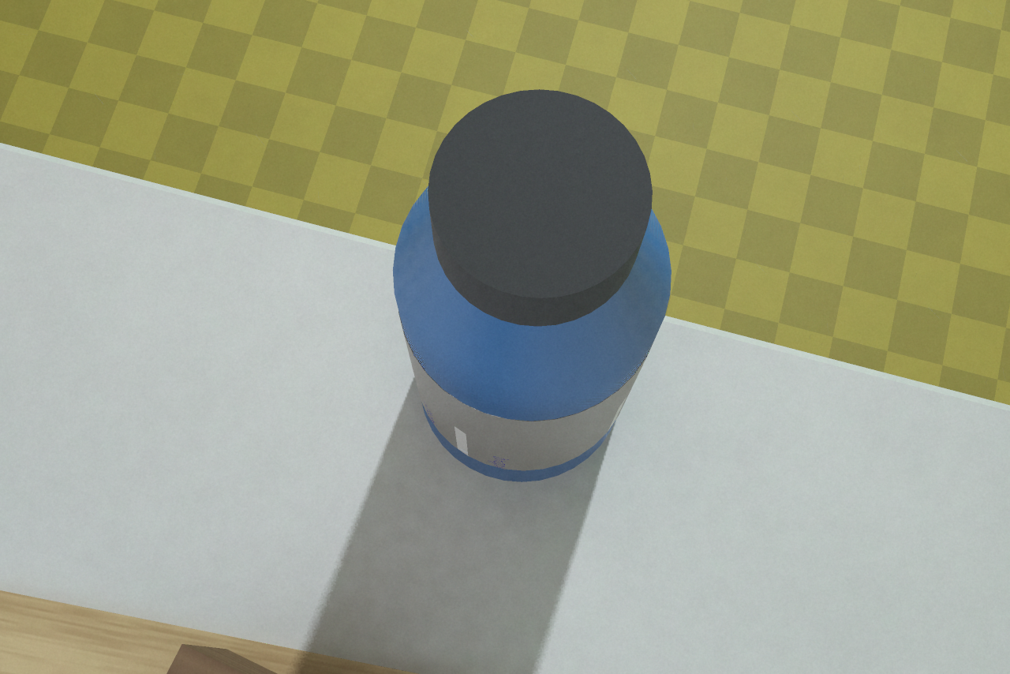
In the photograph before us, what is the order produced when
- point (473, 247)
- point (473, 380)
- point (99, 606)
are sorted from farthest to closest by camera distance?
1. point (99, 606)
2. point (473, 380)
3. point (473, 247)

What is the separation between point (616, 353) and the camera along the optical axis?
0.596 feet

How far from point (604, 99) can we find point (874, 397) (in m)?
0.844

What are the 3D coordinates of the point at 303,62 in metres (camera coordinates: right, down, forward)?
(-0.182, -0.247, 1.081)

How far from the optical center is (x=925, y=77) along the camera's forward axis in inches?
42.66

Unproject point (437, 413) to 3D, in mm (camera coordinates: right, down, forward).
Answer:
(-13, 14, 223)

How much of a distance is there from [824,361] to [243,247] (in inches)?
5.19

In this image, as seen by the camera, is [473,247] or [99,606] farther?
[99,606]

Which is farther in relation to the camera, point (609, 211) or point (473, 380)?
point (473, 380)

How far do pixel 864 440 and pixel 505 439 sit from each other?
91 mm

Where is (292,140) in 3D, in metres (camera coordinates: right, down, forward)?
(-0.188, -0.174, 1.060)

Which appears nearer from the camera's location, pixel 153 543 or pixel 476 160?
pixel 476 160

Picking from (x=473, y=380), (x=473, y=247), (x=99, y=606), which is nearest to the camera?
(x=473, y=247)

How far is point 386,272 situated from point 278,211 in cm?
79.7

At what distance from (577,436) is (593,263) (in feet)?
0.216

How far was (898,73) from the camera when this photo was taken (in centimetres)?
108.5

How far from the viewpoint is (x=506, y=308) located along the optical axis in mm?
162

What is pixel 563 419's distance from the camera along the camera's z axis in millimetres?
197

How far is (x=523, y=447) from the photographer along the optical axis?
217 millimetres

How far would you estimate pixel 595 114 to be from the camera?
0.535 ft

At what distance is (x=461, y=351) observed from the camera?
180 millimetres

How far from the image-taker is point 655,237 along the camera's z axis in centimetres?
18.5
